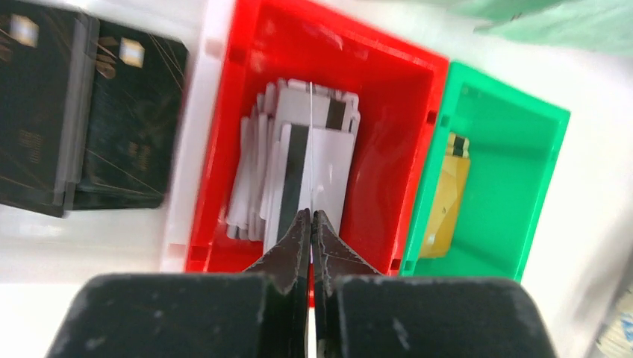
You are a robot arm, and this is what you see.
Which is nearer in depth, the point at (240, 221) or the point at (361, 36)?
the point at (361, 36)
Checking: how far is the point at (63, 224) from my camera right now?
18.7 cm
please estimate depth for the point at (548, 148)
23.5 cm
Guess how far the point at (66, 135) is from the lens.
16.0 cm
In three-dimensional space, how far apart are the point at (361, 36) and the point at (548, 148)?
17.3 cm
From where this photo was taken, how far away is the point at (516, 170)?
25.4 cm
